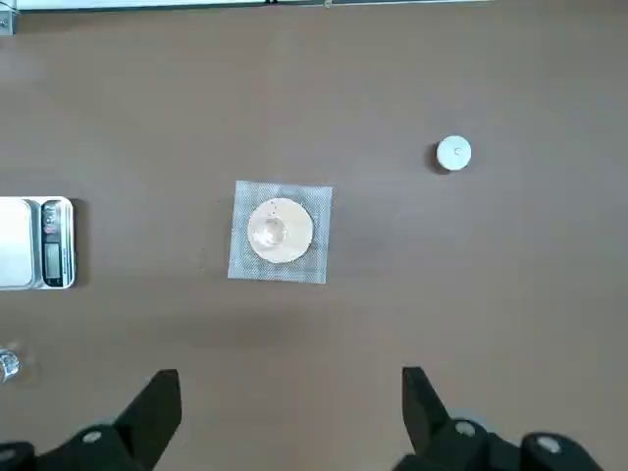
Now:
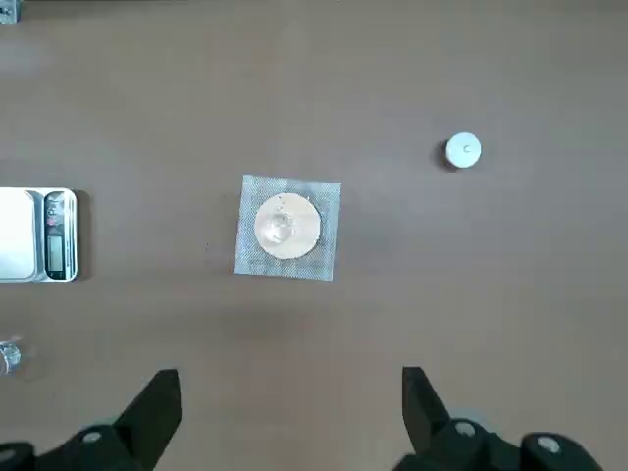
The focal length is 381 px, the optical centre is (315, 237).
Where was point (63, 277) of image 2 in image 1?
[60, 284]
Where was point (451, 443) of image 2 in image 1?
on the gripper
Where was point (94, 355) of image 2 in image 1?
[92, 361]
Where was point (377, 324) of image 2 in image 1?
[372, 326]
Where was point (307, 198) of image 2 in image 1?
[300, 203]
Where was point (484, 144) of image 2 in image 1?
[474, 146]
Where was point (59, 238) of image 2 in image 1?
[56, 246]
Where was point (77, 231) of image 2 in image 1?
[73, 238]
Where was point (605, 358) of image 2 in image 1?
[599, 357]
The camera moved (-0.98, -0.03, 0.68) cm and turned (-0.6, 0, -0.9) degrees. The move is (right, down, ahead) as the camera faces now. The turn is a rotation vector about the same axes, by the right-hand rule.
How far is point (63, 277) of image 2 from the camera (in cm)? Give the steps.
In image 1: (60, 284)
Lens distortion: small
Without the rotation = (60, 284) rotated by (0.6, 0, 0.9) degrees = (60, 276)
Parallax in x = 60 - 63 = -3 px, too small to triangulate
Depth by eye: about 59.5 cm
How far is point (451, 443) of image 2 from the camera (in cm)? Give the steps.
In image 1: it moves with the camera, so can't triangulate
Depth by eye: about 9.1 cm
